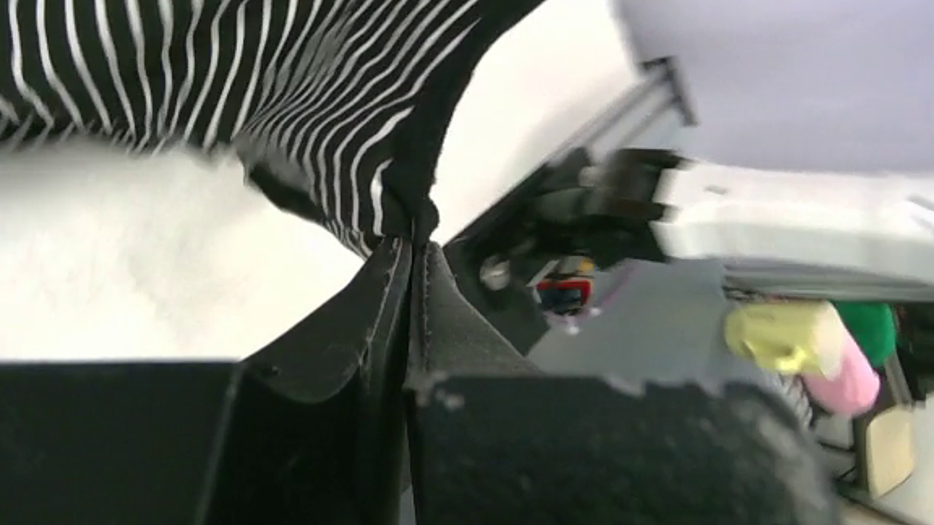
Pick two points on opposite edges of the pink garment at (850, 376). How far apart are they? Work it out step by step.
True size ≈ 9.4 cm
Endpoints: (821, 406), (866, 361)
Apparent size = sqrt((866 - 821)^2 + (406 - 361)^2) = 64 px
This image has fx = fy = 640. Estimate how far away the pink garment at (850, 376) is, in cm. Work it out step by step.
Depth = focal length * true size / apparent size = 640 * 9.4 / 64 = 94.0 cm
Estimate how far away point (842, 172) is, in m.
0.697
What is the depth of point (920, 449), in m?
2.128
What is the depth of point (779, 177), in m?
0.436
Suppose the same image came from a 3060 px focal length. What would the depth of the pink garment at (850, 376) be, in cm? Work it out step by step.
Depth = focal length * true size / apparent size = 3060 * 9.4 / 64 = 449.4 cm
